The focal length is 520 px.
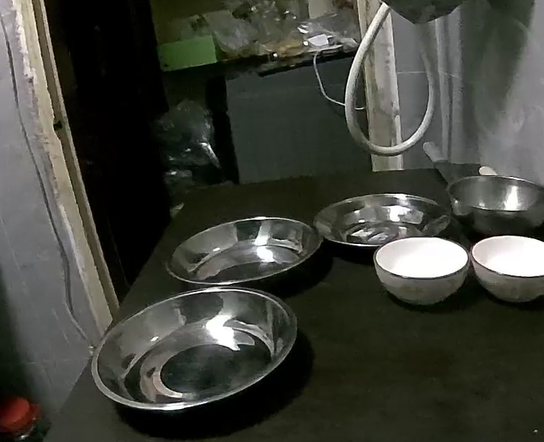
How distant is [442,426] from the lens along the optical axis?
0.30m

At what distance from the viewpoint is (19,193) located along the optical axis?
1147 millimetres

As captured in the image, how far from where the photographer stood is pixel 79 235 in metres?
1.20

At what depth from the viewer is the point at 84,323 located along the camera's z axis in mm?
1273

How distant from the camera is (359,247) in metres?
0.53

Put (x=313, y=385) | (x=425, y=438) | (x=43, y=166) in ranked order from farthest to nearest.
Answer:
(x=43, y=166)
(x=313, y=385)
(x=425, y=438)

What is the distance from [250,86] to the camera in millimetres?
1410

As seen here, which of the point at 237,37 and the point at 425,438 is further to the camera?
the point at 237,37

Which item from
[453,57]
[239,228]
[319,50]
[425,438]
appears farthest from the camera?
[319,50]

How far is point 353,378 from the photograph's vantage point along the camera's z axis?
369mm

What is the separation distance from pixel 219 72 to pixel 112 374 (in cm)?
196.6

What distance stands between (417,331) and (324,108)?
108.4cm

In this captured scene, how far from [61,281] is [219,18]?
1.43 m

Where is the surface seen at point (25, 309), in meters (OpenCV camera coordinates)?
(-0.660, 0.210, 1.255)

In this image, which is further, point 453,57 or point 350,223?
point 453,57

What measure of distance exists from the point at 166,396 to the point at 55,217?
91.8cm

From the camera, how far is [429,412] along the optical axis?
1.050 ft

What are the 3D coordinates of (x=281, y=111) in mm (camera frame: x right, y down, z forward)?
(25, -308, 1426)

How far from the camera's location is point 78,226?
118.8 centimetres

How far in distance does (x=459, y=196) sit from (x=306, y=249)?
0.20 m

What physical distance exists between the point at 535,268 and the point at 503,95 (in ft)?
1.06

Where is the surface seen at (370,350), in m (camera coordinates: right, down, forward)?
(0.079, 0.102, 0.399)

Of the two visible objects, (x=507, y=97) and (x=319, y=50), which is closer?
(x=507, y=97)
